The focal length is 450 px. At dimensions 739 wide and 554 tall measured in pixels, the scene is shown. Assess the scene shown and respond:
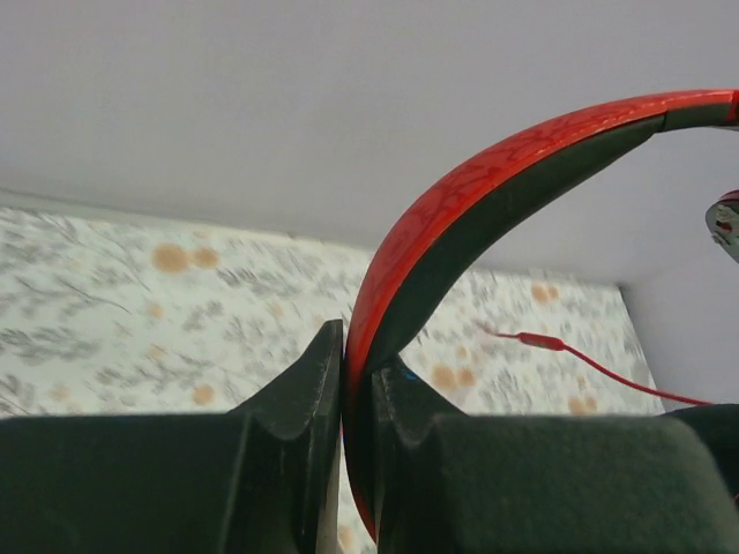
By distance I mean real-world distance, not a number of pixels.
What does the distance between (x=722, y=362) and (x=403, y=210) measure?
2.187 ft

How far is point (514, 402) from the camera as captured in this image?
2.211 ft

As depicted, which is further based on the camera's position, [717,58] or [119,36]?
[717,58]

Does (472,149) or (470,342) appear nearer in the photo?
(472,149)

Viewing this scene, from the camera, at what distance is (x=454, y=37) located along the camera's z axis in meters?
0.40

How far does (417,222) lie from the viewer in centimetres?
10.8

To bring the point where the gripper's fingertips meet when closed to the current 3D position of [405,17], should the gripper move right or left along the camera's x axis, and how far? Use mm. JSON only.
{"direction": "right", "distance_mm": 39}

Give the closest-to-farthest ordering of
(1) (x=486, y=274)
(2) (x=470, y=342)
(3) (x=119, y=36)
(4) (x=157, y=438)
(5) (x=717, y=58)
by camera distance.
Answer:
(4) (x=157, y=438)
(3) (x=119, y=36)
(5) (x=717, y=58)
(2) (x=470, y=342)
(1) (x=486, y=274)

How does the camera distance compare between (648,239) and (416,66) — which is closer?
(416,66)

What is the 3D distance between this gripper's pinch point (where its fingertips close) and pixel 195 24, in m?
0.33

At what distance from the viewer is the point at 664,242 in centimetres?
80.0

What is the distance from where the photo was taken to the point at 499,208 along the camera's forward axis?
0.10 metres

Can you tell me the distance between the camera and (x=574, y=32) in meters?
0.41

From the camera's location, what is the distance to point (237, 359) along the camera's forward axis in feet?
1.67

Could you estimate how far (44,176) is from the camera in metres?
0.48

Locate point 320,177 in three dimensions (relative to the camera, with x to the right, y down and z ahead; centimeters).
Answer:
(-4.8, -12.4, 54.0)

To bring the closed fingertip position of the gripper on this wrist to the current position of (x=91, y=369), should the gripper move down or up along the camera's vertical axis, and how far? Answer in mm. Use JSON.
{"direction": "down", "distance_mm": 69}

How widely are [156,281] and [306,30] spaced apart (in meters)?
0.31

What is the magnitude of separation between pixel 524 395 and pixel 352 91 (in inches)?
20.00

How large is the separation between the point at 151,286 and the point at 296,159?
0.702 ft

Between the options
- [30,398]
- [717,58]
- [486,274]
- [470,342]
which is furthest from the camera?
[486,274]

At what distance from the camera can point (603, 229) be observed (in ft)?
2.40

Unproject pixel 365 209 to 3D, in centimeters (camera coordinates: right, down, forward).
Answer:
(0.7, -9.6, 60.7)

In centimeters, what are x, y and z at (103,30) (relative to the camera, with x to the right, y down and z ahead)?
(-20.1, -19.6, 35.0)

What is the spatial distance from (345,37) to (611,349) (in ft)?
2.43

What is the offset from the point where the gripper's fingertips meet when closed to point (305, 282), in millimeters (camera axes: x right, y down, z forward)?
(-71, -17, 446)

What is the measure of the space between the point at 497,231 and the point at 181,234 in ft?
1.66
